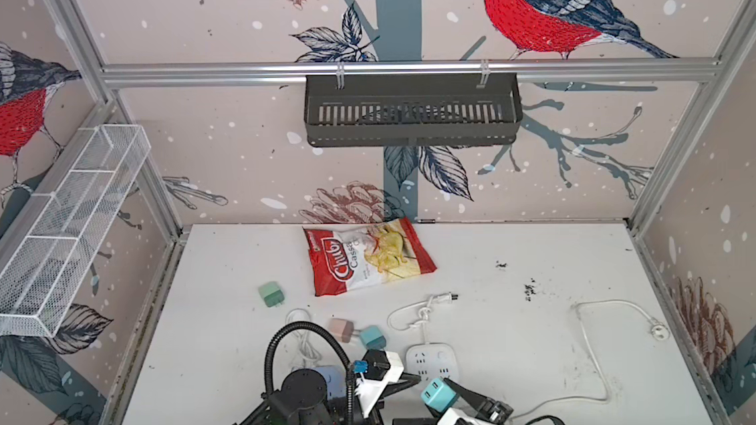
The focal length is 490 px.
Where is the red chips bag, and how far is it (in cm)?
(341, 258), 109.9 cm
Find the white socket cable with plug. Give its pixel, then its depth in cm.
(404, 317), 105.4 cm
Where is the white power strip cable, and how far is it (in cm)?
(659, 331), 100.5 cm
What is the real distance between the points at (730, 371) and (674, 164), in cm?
46.9
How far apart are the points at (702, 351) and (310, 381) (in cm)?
87.7
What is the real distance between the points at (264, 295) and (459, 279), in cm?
44.8
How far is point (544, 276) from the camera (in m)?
1.129
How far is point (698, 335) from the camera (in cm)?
104.4
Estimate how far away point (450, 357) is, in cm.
95.6
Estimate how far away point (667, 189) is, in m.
1.152
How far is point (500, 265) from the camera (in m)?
1.154
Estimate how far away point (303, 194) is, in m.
1.214
